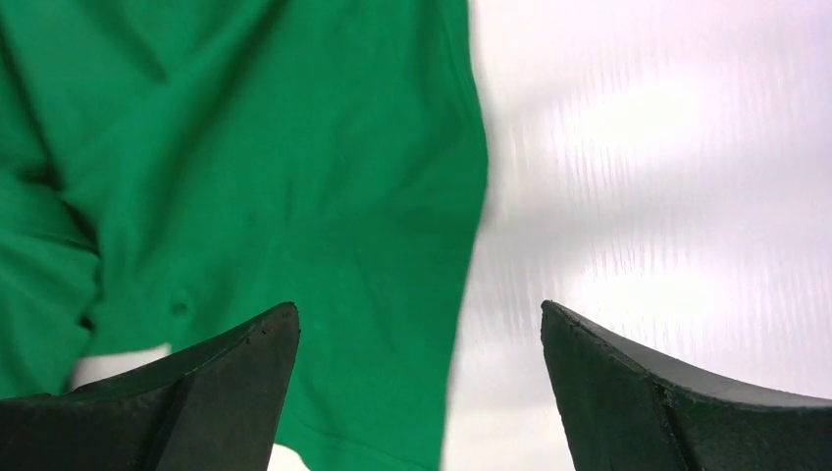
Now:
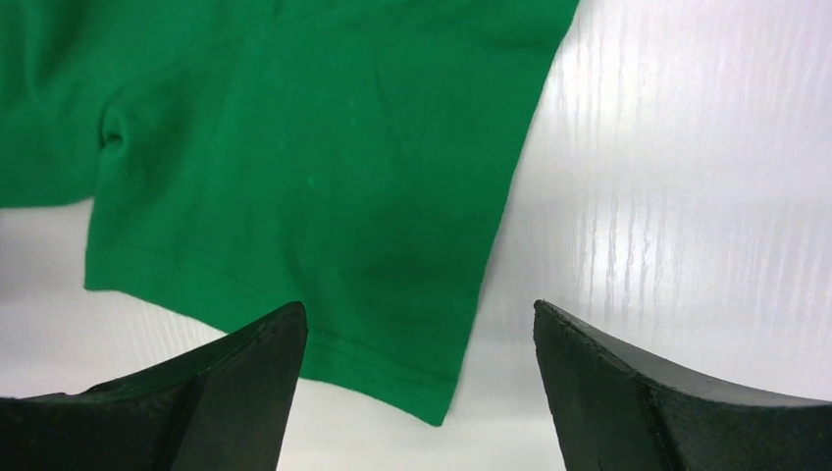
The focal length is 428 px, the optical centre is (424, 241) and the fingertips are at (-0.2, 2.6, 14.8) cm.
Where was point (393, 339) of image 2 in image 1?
[385, 439]
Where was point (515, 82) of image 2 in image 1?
[450, 253]
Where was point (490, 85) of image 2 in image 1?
[433, 256]
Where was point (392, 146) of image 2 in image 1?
[371, 300]
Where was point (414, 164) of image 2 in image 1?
[387, 311]
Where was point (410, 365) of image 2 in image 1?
[401, 459]
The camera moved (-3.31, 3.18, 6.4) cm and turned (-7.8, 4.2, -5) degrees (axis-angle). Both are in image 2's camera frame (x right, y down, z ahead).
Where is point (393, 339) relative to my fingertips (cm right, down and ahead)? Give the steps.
Match in image 1: (385, 439)
Lens distortion: small
Corrected for the turn = (385, 439) rotated by (7.8, -4.2, 5) degrees = (342, 369)
Disparity in x = 342 − 393 = -51 px
Pixels from centre = 342 − 424 = -82 px
Depth = (focal length × move right − pixels from centre × move ahead) ÷ disparity = (428 × (-3.31) − (-82) × 6.4) ÷ (-51) = (-1416.68 − (-524.8)) ÷ (-51) = -891.88 ÷ (-51) = 17.5 cm
Right of the camera = (x − centre x) × depth ÷ focal length = (393 − 424) × 17.5 ÷ 428 = -1.3 cm
Down from the camera = (y − centre y) × depth ÷ focal length = (339 − 241) × 17.5 ÷ 428 = 4.0 cm
Offset = (right, down, depth) − fingertips = (-1.3, 4.0, 17.5) − (-0.2, 2.6, 14.8) = (-1.1, 1.4, 2.7) cm
If I closed now, would that point be between the fingertips? no
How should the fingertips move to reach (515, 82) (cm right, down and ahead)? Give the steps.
Match in image 1: (450, 253)
Lens distortion: small
Corrected for the turn = (450, 253) rotated by (7.8, -4.2, 5) degrees = (420, 195)
Disparity in y = 195 − 82 = 113 px
Pixels from centre = 195 − 241 = -46 px
Depth = (focal length × move down − pixels from centre × move ahead) ÷ disparity = (428 × 3.18 − (-46) × 6.4) ÷ 113 = (1361.04 − (-294.4)) ÷ 113 = 1655.44 ÷ 113 = 14.6 cm
Right of the camera = (x − centre x) × depth ÷ focal length = (515 − 424) × 14.6 ÷ 428 = 3.1 cm
Down from the camera = (y − centre y) × depth ÷ focal length = (82 − 241) × 14.6 ÷ 428 = -5.4 cm
Offset = (right, down, depth) − fingertips = (3.1, -5.4, 14.6) − (-0.2, 2.6, 14.8) = (3.3, -8.0, -0.2) cm
If I closed now, would that point be between the fingertips? no
